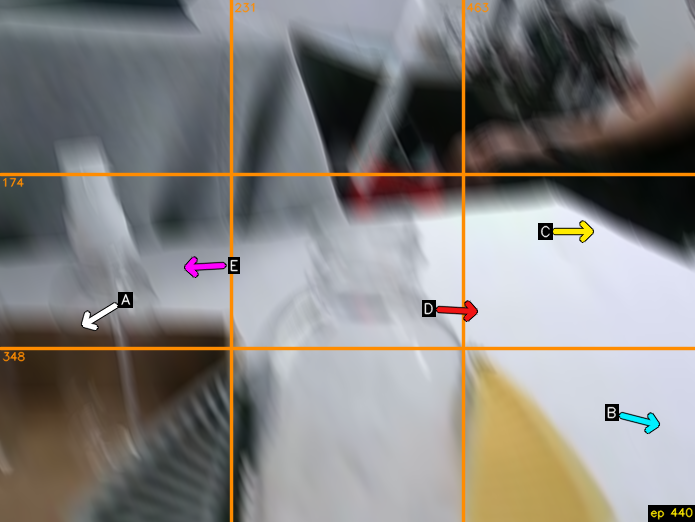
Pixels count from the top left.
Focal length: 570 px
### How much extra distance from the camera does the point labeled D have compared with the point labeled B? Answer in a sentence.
The range offset of the point labeled D beyond the point labeled B is 8.7 cm.

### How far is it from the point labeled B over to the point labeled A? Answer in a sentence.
The point labeled B and the point labeled A are 32.7 cm apart.

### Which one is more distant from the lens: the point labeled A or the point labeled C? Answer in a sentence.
Comparing how far the point labeled A and the point labeled C are from the camera, the farther is the point labeled C.

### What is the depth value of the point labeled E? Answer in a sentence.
The distance between the lens and the point labeled E is 45.5 cm.

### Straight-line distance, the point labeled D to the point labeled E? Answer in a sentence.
Between the point labeled D and the point labeled E, the distance is 22.9 cm.

